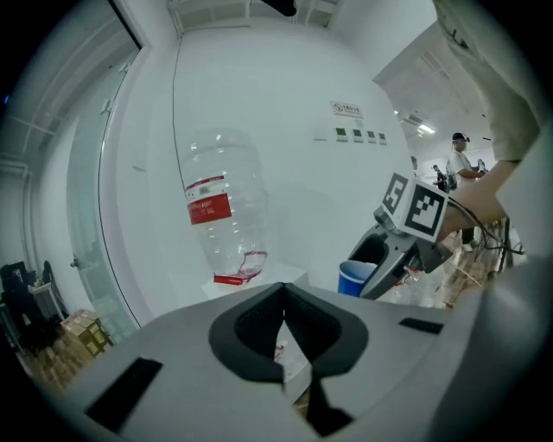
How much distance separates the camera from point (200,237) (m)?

0.306 meters

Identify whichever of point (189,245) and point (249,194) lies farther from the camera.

point (189,245)

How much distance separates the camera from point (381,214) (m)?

0.177 meters

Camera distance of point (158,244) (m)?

0.537 meters

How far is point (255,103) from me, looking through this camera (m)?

0.589 meters

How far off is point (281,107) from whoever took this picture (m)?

0.614 meters

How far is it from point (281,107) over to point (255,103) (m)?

0.151 meters

